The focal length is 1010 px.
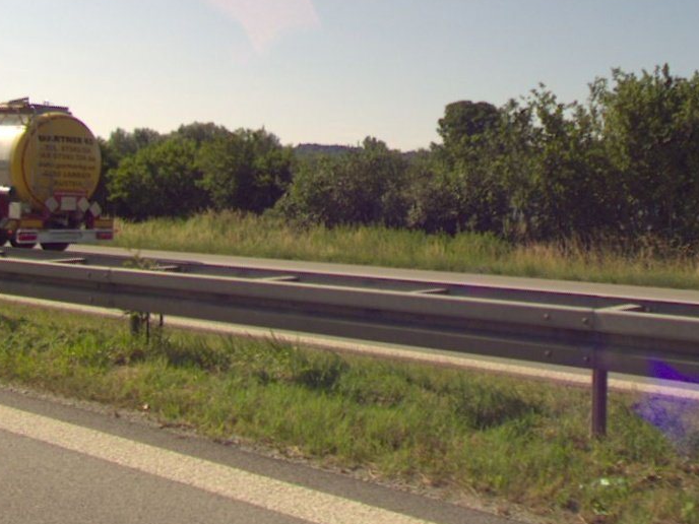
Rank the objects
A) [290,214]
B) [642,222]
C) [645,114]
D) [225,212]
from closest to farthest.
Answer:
[645,114] < [642,222] < [290,214] < [225,212]

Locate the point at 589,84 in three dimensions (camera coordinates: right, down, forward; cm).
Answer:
(686, -493, 2855)

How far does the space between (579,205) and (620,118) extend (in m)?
2.75

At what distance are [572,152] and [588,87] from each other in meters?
2.11

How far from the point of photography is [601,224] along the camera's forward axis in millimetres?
28783

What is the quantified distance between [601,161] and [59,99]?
15512 mm

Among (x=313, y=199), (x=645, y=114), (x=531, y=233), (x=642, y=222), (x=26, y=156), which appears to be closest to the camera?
(x=26, y=156)

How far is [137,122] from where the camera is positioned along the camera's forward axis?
2105 cm

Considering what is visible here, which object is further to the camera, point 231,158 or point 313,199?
point 231,158

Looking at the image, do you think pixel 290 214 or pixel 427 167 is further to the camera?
pixel 290 214

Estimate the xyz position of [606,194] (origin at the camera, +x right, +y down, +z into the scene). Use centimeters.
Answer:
(746, -194, 2943)

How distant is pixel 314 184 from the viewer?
114 ft

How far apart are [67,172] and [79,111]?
1.51 meters

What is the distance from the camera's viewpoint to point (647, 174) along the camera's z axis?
27.1m

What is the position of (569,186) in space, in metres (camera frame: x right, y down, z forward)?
(5.98, -2.02, 27.47)

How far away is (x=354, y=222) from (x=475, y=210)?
499cm

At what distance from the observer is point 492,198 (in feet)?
99.4

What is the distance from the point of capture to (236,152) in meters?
39.5

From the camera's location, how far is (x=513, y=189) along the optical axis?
2928cm

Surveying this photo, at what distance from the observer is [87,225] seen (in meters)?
19.8

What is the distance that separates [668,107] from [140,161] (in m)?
14.0

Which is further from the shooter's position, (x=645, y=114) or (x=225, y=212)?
(x=225, y=212)

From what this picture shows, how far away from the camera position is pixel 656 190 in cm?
2736
